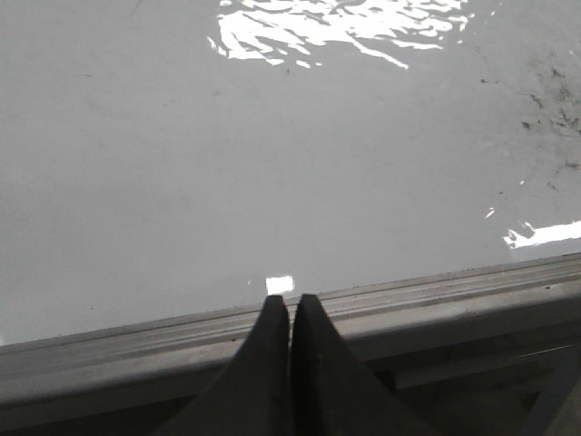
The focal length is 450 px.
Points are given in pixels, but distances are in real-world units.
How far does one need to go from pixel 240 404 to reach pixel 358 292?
10.9cm

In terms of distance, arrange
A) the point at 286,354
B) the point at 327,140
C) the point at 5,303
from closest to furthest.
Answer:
the point at 286,354
the point at 5,303
the point at 327,140

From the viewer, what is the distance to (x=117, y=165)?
163mm

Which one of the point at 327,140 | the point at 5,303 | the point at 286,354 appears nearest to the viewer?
the point at 286,354

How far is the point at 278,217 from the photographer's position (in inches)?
6.70

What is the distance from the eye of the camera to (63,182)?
15.8 cm

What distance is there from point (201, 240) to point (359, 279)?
0.202ft

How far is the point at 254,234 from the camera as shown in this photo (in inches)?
6.60

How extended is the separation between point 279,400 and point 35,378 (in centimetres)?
10.8

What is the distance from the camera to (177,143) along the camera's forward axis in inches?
6.58

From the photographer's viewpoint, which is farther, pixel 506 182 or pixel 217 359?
pixel 506 182

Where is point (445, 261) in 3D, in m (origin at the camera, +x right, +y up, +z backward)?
(0.062, -0.025, -0.180)

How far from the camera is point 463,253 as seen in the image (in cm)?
18.3

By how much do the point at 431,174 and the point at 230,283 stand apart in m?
0.091

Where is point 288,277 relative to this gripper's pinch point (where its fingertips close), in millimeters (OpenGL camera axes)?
(-1, 4, -50)

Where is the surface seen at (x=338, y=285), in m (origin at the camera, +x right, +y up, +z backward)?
(0.018, -0.033, -0.170)

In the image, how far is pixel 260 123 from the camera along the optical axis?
0.173 meters

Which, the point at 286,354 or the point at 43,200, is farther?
the point at 43,200

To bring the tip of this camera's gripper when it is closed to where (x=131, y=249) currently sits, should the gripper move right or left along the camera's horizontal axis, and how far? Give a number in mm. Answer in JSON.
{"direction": "left", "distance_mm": 56}

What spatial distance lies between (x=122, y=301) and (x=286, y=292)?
5.7cm

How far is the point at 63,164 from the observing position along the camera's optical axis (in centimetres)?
15.9

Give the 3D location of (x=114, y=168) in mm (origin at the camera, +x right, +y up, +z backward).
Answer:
(-64, 11, -163)

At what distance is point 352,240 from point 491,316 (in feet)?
0.202

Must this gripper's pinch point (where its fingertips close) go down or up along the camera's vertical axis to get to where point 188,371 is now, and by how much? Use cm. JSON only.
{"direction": "down", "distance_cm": 2.4}

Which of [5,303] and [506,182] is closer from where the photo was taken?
[5,303]

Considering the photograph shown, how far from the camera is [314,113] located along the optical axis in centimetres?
17.8

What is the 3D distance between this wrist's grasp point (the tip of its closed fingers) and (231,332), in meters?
0.047
